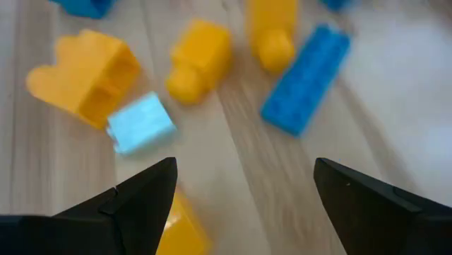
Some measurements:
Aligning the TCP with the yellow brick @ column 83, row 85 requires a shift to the left.
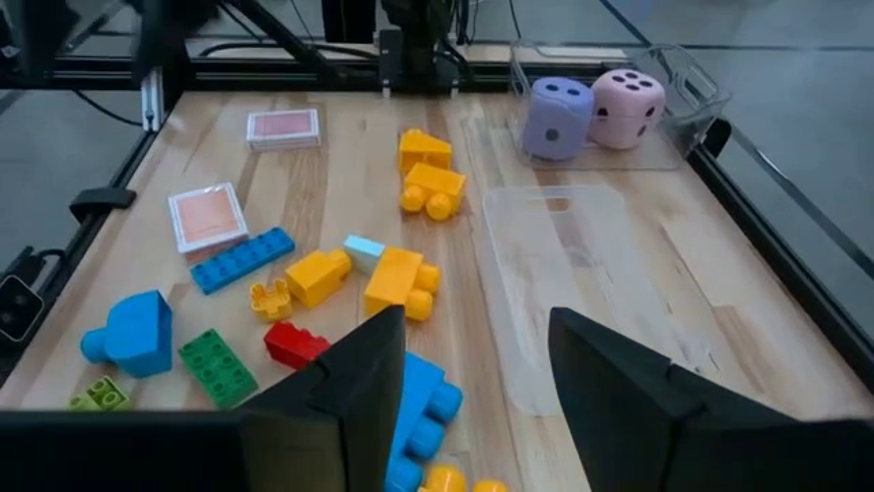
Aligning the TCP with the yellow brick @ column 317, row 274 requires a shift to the left.
